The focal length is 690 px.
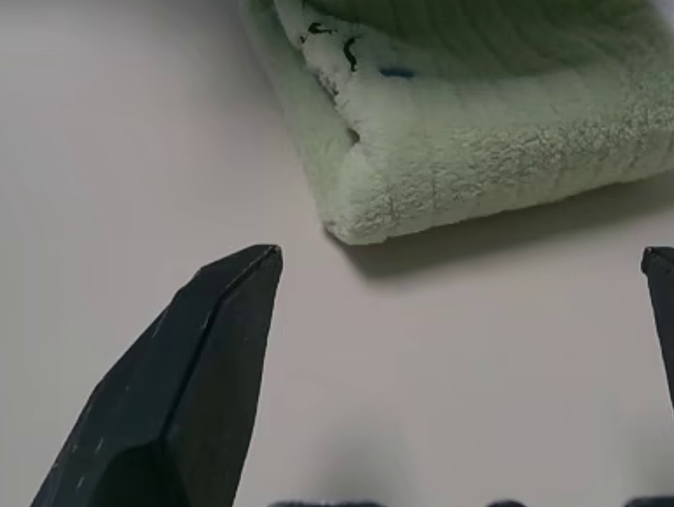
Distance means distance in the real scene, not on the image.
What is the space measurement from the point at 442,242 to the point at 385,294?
0.087ft

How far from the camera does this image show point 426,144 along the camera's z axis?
185mm

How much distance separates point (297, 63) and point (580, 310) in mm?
125

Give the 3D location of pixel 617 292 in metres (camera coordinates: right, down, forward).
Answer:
(0.082, 0.012, 0.196)

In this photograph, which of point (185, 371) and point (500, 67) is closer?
point (185, 371)

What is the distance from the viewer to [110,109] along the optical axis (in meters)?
0.245

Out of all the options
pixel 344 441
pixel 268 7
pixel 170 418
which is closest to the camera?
pixel 170 418

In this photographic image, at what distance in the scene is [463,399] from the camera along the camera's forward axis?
0.174 m

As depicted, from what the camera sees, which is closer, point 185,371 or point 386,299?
point 185,371

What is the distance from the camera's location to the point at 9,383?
0.175 metres

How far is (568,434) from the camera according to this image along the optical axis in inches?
6.65

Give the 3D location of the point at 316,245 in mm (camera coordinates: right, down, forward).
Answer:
(-6, -2, 206)

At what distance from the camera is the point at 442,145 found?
0.608 ft

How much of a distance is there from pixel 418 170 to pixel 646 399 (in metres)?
0.085

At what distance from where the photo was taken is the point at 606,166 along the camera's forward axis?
0.195m

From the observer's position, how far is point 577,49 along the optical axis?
20.7 cm

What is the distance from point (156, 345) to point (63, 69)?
0.202 meters

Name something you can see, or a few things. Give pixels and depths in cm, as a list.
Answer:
- towel (502, 107): 19.2 cm
